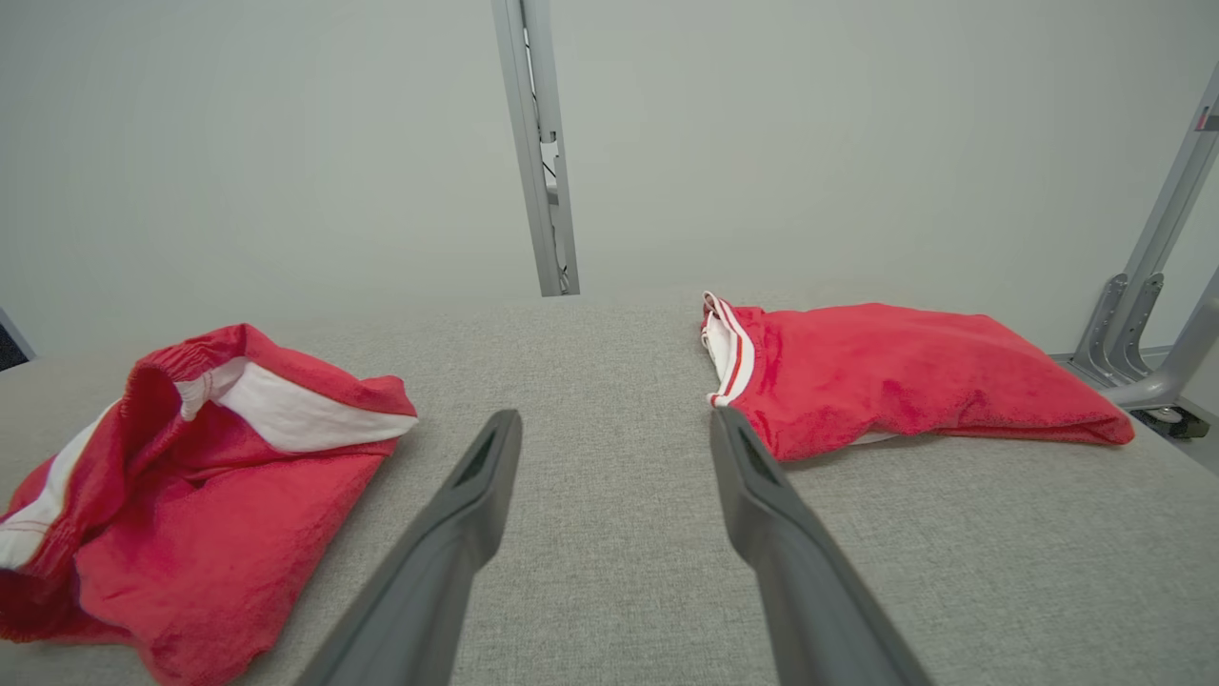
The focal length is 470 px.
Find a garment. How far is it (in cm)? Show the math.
Pixel: (861, 373)
Endpoints: (718, 375), (1107, 400)
Span in the image = √((1107 − 718)² + (400 − 375)²) = 390 px
Real span ≈ 22.0 cm
Depth = focal length × real span / span in the image = 470 × 22.0 / 390 = 26.5 cm
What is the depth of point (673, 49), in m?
0.644
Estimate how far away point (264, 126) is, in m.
0.671
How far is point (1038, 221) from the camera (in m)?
0.761
